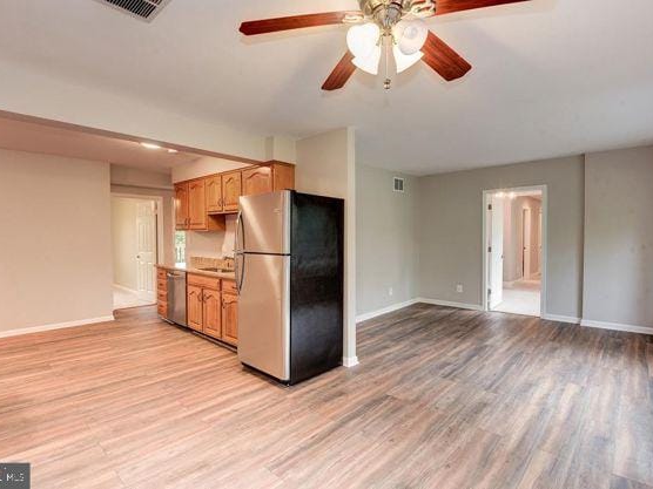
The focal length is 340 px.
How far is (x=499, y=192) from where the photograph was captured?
19.3ft

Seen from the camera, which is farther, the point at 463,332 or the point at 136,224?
the point at 136,224

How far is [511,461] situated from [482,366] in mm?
1561

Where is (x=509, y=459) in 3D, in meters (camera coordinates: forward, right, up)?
(2.12, 1.11, -1.31)

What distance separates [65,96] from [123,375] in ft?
8.14

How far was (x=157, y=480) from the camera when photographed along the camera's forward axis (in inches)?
74.1

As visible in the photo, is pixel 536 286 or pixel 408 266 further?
pixel 536 286

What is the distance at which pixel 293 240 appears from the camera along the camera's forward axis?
3.05 meters

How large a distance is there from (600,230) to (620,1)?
4029mm

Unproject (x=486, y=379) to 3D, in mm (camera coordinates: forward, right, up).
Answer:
(3276, 1506, -1271)

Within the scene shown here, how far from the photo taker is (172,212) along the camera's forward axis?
669 centimetres

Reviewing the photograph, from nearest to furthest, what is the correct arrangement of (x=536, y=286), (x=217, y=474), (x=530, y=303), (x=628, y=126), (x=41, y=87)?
(x=217, y=474) < (x=41, y=87) < (x=628, y=126) < (x=530, y=303) < (x=536, y=286)

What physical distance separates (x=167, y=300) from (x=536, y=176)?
5.96m

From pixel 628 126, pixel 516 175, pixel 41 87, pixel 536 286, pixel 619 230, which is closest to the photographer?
pixel 41 87

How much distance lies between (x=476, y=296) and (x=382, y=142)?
11.3 feet

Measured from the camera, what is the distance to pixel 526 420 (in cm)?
256

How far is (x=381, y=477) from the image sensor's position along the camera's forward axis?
1942mm

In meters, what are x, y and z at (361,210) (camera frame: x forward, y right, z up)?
(5.35, 0.53, 0.53)

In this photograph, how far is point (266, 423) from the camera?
2.47m

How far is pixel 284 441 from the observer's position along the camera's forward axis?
227 cm

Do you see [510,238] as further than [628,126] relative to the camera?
Yes

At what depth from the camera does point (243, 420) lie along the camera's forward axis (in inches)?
98.9

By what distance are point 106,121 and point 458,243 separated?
555 cm
